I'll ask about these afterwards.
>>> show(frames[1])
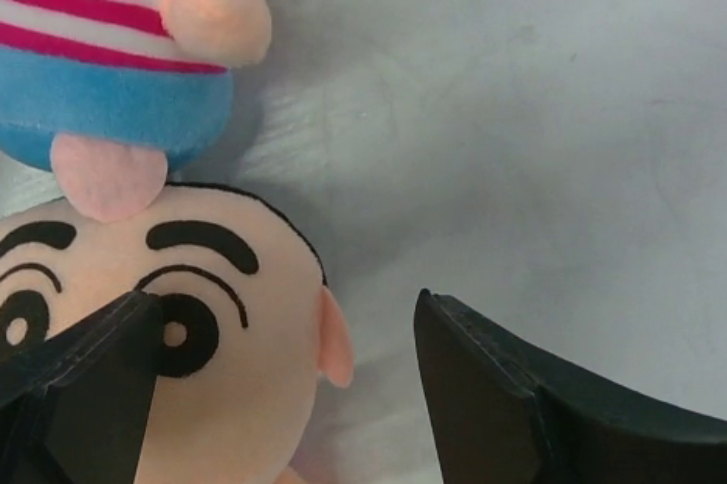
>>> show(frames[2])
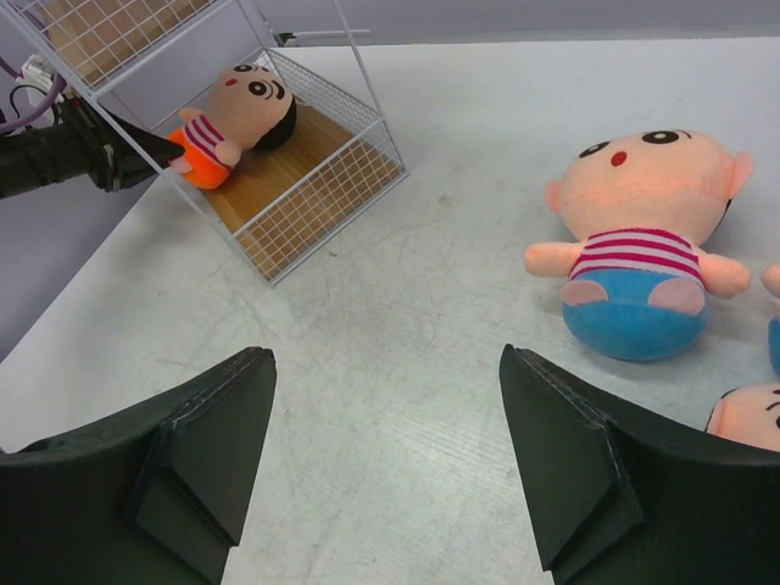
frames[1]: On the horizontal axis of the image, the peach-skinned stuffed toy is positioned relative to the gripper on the left.
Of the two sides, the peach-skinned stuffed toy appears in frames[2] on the right.
